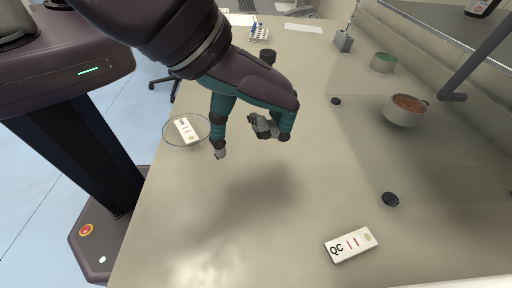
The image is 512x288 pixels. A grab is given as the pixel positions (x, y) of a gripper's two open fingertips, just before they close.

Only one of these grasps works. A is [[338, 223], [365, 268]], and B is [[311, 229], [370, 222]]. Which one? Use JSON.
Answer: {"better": "A", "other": "slips"}

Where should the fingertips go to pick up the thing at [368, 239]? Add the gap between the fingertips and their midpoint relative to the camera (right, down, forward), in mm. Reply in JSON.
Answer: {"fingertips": [[317, 248], [379, 240]], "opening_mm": 89, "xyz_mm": [123, 133, 254]}

